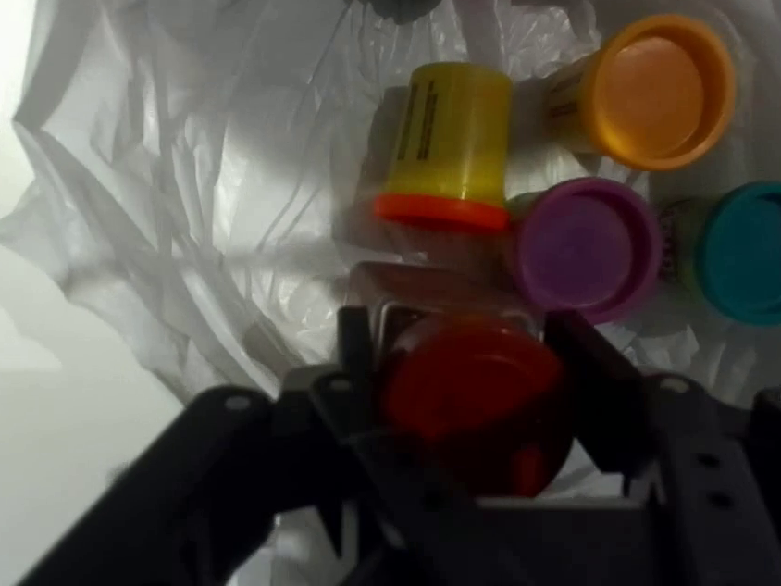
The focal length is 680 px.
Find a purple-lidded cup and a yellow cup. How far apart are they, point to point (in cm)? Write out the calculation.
Purple-lidded cup: at (586, 248), depth ≈ 23.7 cm
Yellow cup: at (452, 130), depth ≈ 23.9 cm
Offset across the image ≈ 6.2 cm
Depth offset = 23.9 − 23.7 = 0.2 cm
Distance = √(offset across the image² + depth offset²) = √(6.2² + 0.2²) = 6.2 cm
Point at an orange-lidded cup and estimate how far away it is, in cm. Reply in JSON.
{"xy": [659, 96], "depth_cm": 23.3}
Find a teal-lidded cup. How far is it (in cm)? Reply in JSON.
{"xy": [764, 254], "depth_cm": 24.7}
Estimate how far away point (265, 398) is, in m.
0.120
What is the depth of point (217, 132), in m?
0.264
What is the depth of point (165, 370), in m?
0.198
